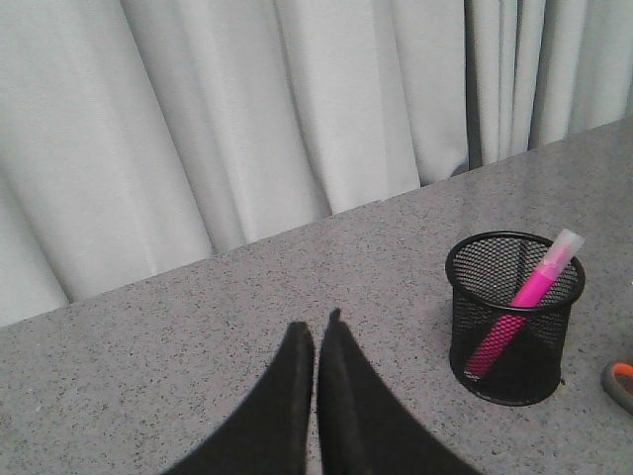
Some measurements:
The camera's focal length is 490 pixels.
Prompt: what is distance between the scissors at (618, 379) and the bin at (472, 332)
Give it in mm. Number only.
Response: 116

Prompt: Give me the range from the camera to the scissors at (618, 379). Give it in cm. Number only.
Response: 35.5

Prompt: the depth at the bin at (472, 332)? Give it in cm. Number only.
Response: 34.1

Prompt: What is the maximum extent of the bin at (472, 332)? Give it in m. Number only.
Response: 0.126

